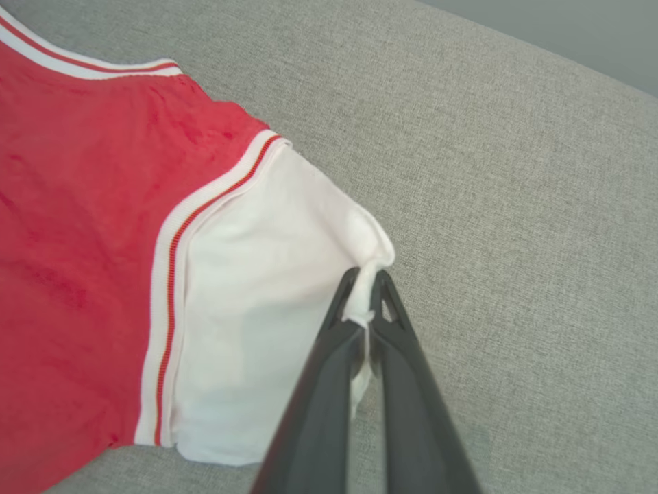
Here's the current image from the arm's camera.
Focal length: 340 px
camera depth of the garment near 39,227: 17.0 cm
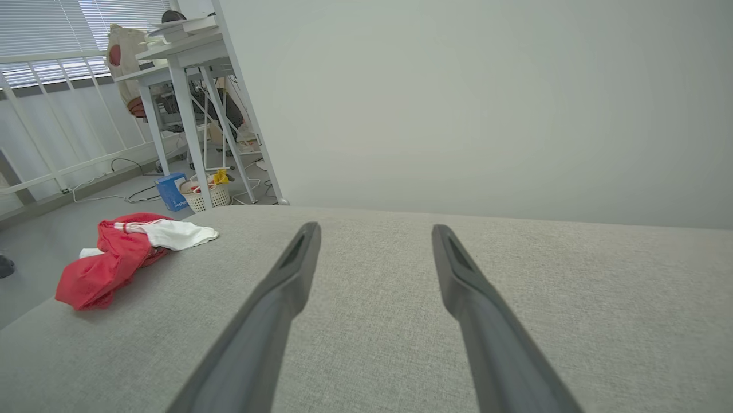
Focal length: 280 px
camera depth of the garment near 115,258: 34.6 cm
